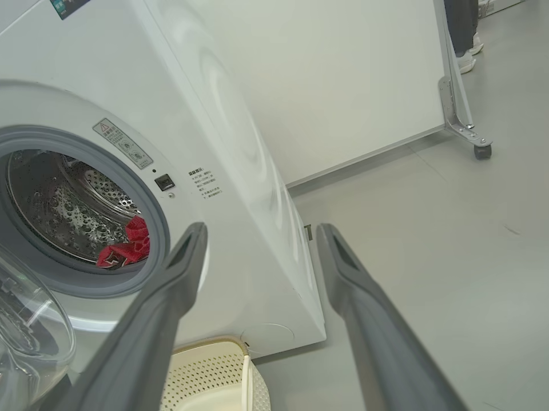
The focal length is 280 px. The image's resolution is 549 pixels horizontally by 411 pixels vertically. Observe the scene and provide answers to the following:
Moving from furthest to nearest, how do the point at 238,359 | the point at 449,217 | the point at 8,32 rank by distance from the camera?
the point at 449,217, the point at 238,359, the point at 8,32

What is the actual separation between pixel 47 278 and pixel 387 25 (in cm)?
98.2

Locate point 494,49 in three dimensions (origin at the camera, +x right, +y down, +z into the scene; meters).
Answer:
(1.100, -0.784, 1.449)

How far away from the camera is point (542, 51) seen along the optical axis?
1213 mm

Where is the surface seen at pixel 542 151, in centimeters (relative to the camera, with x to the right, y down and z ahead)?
(68.7, -13.9, 75.1)

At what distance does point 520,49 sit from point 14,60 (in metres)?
1.84

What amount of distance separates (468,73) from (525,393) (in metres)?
1.39

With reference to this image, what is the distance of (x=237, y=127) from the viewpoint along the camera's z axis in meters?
0.49

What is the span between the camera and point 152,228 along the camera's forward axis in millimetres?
391

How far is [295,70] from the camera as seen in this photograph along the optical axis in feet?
2.69

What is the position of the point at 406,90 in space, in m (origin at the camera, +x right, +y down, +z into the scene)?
(0.395, -0.346, 0.872)

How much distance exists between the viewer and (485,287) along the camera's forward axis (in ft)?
1.75

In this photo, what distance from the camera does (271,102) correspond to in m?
0.86

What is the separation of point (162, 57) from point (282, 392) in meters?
0.56

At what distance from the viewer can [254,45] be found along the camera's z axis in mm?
776

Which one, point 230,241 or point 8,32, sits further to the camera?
point 230,241

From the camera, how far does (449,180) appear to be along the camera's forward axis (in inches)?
31.81

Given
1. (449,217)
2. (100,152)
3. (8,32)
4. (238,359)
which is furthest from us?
(449,217)

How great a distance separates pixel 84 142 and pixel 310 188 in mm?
839

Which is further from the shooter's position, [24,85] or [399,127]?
[399,127]

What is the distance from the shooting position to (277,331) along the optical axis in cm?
51.4

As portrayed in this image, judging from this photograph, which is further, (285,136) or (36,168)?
(285,136)

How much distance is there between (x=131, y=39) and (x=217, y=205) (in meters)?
0.21
